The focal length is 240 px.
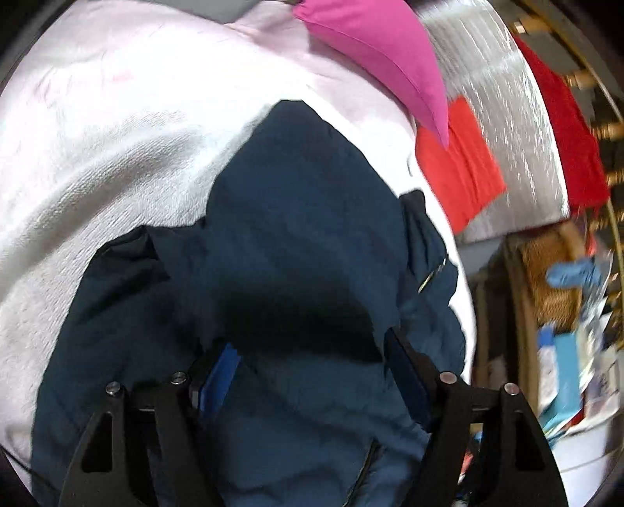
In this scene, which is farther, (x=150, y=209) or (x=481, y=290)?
(x=481, y=290)

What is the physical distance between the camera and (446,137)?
1.254ft

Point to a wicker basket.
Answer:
(546, 273)

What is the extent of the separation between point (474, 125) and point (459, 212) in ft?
1.075

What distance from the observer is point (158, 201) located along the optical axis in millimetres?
107

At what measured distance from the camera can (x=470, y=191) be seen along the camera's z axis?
2.131ft

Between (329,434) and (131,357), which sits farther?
(329,434)

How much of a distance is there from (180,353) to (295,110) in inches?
7.14

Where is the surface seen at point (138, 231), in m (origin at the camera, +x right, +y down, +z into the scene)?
(-0.080, -0.017, 0.088)

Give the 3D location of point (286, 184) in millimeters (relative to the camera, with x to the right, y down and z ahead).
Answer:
(-14, -46, 126)

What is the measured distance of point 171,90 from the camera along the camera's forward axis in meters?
0.117

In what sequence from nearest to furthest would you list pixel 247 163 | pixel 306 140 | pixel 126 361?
pixel 126 361, pixel 247 163, pixel 306 140

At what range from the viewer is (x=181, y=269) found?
9.2cm

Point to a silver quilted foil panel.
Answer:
(507,129)

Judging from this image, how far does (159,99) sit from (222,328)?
159 millimetres

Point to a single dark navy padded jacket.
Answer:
(296, 218)

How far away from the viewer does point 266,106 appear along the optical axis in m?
0.185

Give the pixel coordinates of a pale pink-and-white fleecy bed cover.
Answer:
(97,164)

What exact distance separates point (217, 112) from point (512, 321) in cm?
127.2

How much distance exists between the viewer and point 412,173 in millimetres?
488

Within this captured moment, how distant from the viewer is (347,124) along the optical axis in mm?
311
